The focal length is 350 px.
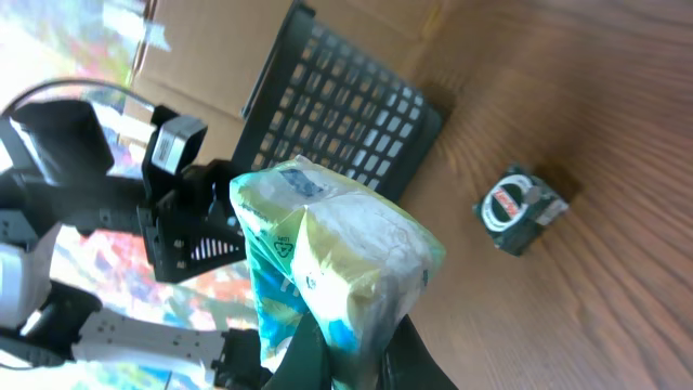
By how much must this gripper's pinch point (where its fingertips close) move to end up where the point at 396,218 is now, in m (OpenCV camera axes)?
(0.012, -0.029, -0.017)

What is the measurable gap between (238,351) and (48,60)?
2.872 ft

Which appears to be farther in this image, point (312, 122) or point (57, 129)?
point (312, 122)

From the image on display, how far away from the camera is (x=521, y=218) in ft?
0.95

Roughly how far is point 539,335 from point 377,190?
1.176 ft

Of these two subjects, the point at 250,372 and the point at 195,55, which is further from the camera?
the point at 195,55

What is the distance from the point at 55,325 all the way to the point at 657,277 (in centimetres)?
65.2

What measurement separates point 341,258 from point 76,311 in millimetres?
602

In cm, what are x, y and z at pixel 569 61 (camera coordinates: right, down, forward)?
(22.7, -13.3, 35.1)

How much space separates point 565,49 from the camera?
14.28 inches

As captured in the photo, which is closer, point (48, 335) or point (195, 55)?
point (48, 335)

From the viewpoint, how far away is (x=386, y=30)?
87.1cm

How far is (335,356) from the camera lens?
66 mm

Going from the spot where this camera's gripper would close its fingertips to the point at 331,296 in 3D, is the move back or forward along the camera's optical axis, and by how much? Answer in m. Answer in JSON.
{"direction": "back", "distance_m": 0.031}

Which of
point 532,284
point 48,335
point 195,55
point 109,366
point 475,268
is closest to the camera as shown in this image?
point 532,284

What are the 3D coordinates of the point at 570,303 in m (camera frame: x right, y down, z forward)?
(0.161, 0.078, 0.247)

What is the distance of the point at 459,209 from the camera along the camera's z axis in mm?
421

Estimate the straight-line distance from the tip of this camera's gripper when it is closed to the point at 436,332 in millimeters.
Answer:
310

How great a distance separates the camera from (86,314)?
50.5 centimetres

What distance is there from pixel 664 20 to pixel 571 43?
8.9 centimetres

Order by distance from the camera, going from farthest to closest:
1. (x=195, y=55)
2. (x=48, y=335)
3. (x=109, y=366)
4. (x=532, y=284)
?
(x=195, y=55) > (x=109, y=366) > (x=48, y=335) > (x=532, y=284)

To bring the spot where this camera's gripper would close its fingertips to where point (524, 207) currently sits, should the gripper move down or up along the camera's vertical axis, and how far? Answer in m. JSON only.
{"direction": "up", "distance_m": 0.023}

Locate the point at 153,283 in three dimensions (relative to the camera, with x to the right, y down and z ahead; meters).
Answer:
(-0.662, 0.313, 1.217)

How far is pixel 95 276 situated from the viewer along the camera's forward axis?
3.949 ft

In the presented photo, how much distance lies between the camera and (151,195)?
30.5 cm

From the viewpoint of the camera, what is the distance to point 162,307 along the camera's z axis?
1.26 metres

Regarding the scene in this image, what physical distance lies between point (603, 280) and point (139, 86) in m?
1.02
